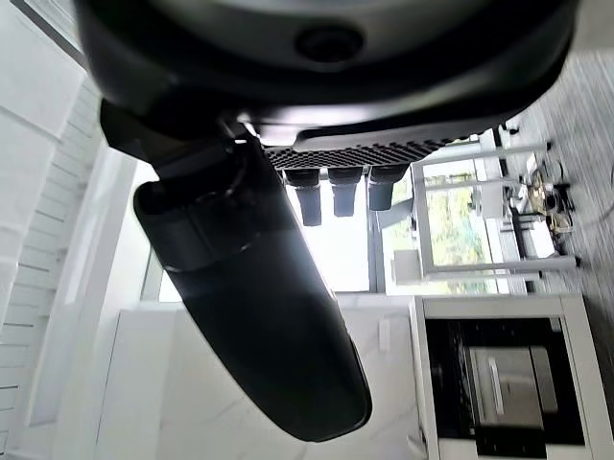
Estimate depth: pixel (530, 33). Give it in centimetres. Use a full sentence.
Pixel (530, 33) is at a depth of 4.8 cm.

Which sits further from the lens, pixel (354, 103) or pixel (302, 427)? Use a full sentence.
Between pixel (302, 427) and pixel (354, 103), the one lying at greater depth is pixel (302, 427).

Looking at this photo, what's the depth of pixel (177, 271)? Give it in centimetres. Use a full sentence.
In this image, the depth of pixel (177, 271) is roughly 6.6 cm.

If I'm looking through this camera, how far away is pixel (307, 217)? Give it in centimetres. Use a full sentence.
Pixel (307, 217) sits 17.2 cm from the camera.

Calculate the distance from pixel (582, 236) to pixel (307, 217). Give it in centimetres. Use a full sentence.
Pixel (582, 236) and pixel (307, 217) sit about 177.0 cm from each other.

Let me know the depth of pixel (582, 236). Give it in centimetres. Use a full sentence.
From the lens, pixel (582, 236) is about 135.7 cm away.

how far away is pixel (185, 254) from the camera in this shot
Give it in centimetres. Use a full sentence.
The depth of pixel (185, 254) is 6.3 cm.

